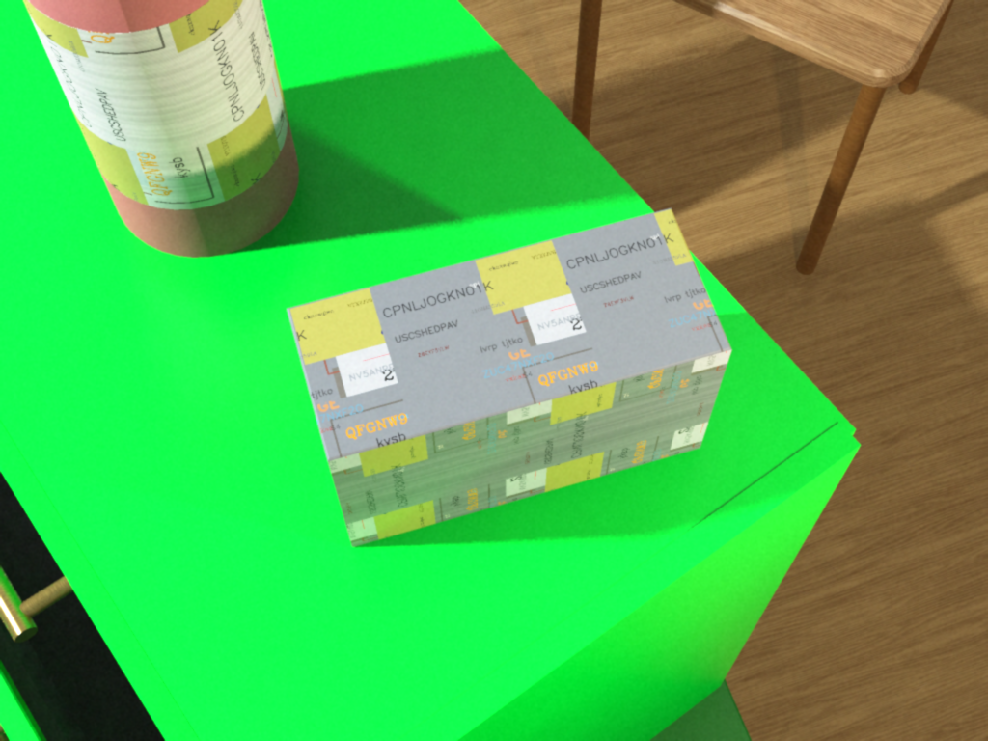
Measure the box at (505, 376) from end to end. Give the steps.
Real span ≈ 15.3 cm
Edges: (318, 428), (718, 319)
Span in pixels = √((718 - 318)² + (428 - 319)²) = 415 px
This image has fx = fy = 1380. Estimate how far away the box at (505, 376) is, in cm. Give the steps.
Depth = focal length × real span / span in pixels = 1380 × 15.3 / 415 = 50.9 cm
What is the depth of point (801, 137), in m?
2.122
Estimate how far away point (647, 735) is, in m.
0.927
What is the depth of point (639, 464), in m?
0.588
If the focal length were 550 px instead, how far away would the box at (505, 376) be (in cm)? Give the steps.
Depth = focal length × real span / span in pixels = 550 × 15.3 / 415 = 20.3 cm
